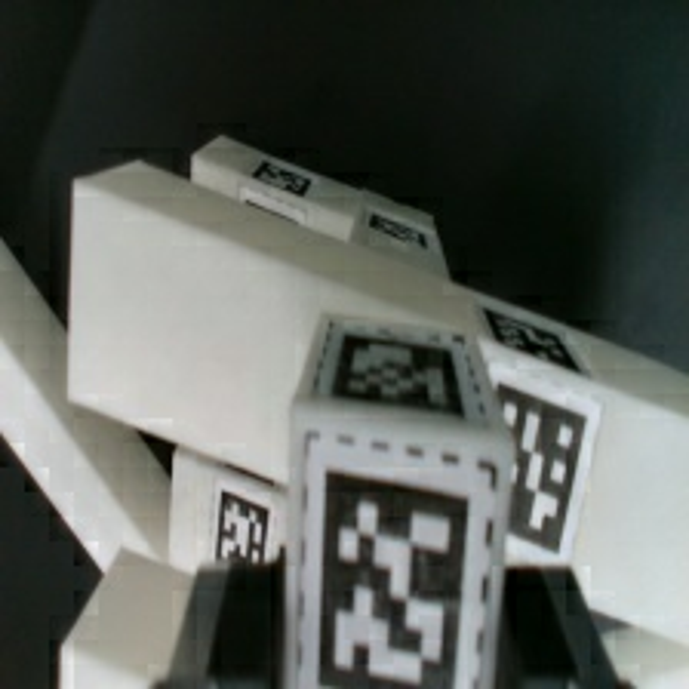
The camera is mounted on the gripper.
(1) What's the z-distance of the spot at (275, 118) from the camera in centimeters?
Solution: The spot at (275, 118) sits about 20.2 cm away.
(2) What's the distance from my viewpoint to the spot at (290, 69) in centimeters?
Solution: About 19.9 cm.
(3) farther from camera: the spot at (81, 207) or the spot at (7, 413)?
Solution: The spot at (7, 413).
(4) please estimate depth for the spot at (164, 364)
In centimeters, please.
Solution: 11.5 cm from the camera.
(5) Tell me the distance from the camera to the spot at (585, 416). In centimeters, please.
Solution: It's about 10.7 cm away.
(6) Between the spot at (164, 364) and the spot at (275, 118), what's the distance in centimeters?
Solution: Roughly 10.4 cm in a straight line.
